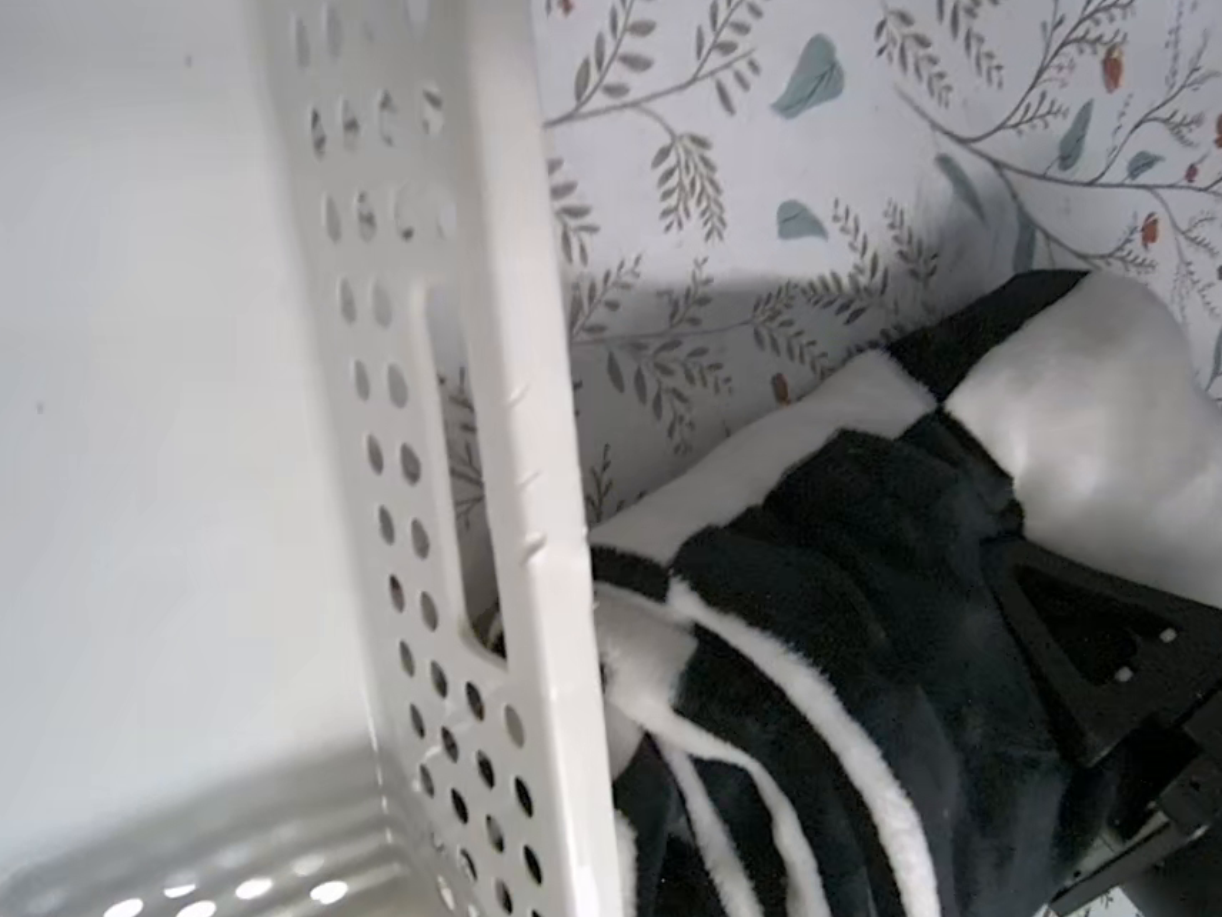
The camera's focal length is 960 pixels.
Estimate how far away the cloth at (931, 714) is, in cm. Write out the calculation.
Actual size: about 15.1 cm
Opposite edges: (654, 494), (1091, 842)
Size in the image = sqrt((1091 - 654)^2 + (842 - 494)^2) = 559 px
Depth = focal length * actual size / size in the image = 960 * 15.1 / 559 = 25.9 cm
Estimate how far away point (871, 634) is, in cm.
24.6
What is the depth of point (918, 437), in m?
0.279
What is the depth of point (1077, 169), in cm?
38.4
